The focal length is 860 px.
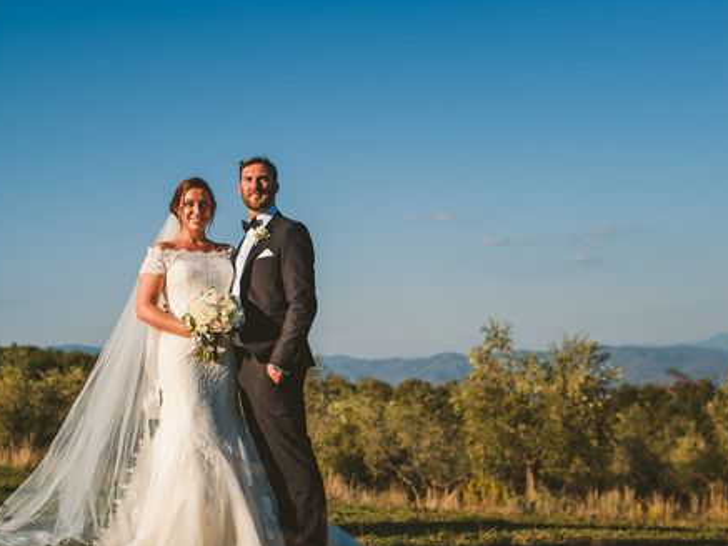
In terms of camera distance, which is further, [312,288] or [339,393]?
[339,393]

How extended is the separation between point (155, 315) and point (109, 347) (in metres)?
0.95

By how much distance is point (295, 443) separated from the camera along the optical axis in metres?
7.28

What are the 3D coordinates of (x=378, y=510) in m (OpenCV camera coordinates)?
(0.21, 3.35, 12.36)

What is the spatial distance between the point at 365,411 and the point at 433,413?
6.24 ft

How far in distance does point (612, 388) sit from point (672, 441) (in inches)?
401

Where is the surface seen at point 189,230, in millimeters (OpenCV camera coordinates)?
(-1655, -402, 8179)

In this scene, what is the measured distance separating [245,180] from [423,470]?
52.9 ft

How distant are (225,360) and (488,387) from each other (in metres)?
15.4

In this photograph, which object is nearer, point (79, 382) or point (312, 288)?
point (312, 288)

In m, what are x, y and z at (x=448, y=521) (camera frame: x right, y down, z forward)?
(1.07, 3.12, 10.95)

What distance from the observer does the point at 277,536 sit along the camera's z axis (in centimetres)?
706

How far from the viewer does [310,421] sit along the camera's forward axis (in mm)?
24147

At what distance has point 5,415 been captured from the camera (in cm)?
2328

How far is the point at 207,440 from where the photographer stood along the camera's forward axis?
7.24 metres

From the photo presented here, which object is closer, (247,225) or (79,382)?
(247,225)

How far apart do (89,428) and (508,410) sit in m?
15.1

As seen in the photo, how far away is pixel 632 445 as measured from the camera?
29.0 metres

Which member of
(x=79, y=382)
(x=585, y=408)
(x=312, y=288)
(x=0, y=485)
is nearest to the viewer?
(x=312, y=288)

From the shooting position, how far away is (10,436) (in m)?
23.1

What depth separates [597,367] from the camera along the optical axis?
71.5ft

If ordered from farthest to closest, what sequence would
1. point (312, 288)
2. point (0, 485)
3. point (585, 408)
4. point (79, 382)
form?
1. point (79, 382)
2. point (585, 408)
3. point (0, 485)
4. point (312, 288)

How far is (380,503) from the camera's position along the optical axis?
13972mm
